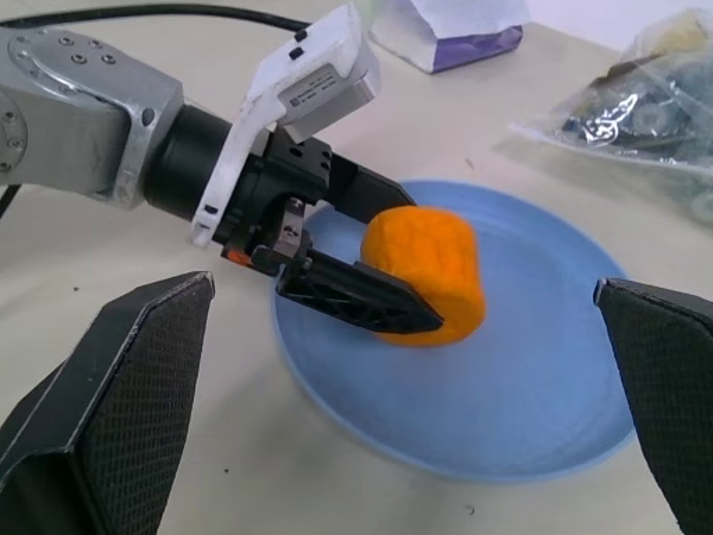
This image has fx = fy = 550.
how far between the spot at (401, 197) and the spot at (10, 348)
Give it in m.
I get 0.216 meters.
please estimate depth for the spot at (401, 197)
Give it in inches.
That's 12.3 inches.
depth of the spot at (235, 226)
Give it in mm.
231 millimeters.
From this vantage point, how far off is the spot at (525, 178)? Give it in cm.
41.7 centimeters or so.
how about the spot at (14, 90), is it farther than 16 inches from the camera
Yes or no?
no
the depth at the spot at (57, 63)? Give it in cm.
Its depth is about 19.8 centimeters.
